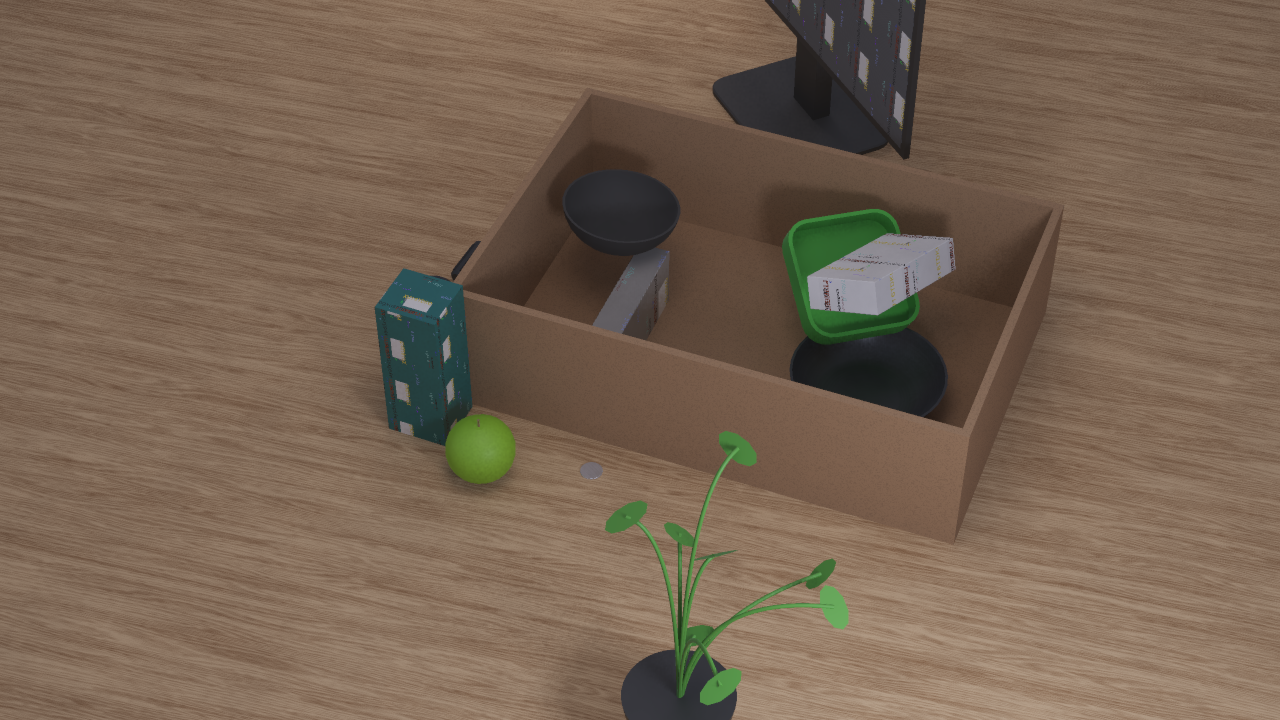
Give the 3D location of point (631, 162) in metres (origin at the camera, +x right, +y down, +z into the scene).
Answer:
(-0.011, -0.247, 2.739)

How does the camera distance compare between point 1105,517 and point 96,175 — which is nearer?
point 1105,517

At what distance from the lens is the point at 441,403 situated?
244.8 cm

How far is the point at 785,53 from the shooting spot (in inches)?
119.28

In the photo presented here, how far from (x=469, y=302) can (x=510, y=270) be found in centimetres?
16.2

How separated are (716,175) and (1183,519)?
0.705m

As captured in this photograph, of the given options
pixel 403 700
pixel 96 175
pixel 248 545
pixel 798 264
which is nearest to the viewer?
pixel 403 700

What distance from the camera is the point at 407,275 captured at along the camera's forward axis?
7.936 feet

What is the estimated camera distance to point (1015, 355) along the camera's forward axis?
2.471m

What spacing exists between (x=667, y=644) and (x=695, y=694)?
175 mm

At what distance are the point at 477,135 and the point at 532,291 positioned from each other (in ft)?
1.057

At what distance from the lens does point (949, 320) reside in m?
2.641

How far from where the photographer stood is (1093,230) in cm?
276.2

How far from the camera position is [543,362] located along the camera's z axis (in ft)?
8.036

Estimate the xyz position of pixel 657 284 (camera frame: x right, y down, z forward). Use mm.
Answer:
(21, -90, 2599)

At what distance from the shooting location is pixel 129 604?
233.4 cm

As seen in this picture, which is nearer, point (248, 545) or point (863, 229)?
point (248, 545)
